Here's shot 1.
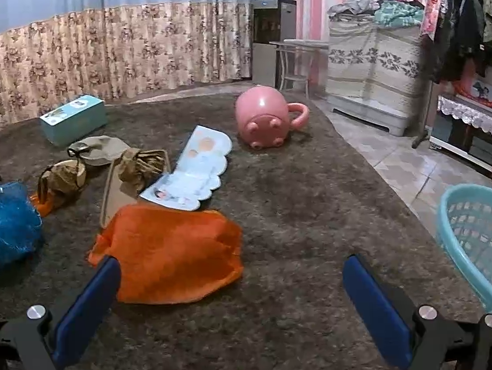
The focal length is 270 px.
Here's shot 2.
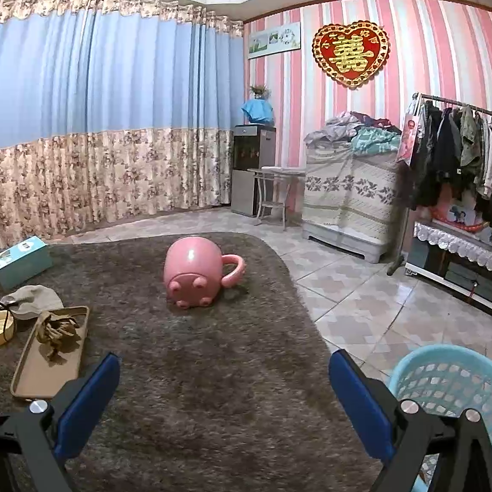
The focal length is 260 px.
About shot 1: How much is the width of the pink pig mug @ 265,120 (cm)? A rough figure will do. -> Approx. 9 cm
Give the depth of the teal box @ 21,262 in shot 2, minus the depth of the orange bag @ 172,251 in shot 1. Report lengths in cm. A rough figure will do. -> 18 cm
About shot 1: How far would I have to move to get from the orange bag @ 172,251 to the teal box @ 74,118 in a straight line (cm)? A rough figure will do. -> Approx. 35 cm
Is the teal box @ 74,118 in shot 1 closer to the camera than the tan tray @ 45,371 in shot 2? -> No
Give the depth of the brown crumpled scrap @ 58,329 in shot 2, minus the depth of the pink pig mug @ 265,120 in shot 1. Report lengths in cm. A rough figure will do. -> -11 cm
